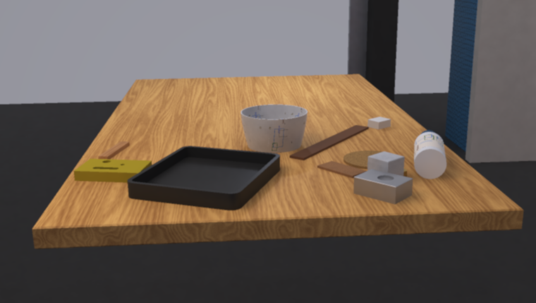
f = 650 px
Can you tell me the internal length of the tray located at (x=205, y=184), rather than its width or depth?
About 0.178 m.
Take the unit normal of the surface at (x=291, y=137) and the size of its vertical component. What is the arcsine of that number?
About 12°.
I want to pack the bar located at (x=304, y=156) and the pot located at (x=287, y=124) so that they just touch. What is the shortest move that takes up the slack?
About 0.015 m.
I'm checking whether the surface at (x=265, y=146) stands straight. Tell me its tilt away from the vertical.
About 14°.
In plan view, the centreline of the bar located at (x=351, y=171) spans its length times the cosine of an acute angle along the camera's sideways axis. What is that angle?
About 47°.
